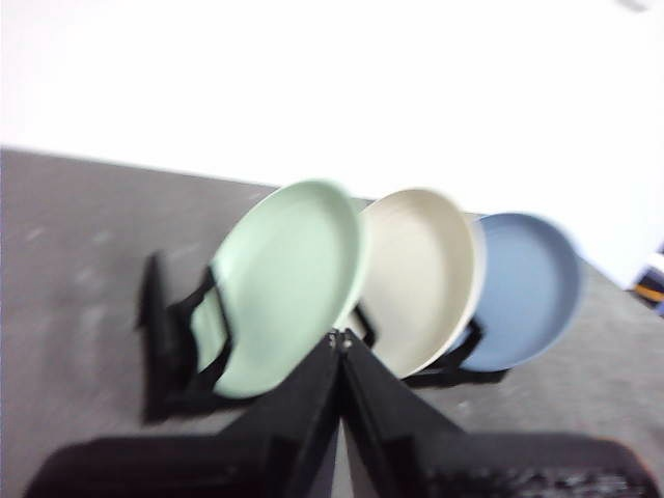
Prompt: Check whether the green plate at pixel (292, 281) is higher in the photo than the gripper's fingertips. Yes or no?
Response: yes

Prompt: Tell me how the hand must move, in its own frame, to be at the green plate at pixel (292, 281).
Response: 44 millimeters to the left, then 105 millimeters down, then 284 millimeters forward

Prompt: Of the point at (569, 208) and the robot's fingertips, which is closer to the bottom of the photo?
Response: the robot's fingertips

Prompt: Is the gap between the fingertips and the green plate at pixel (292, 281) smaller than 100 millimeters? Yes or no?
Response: no

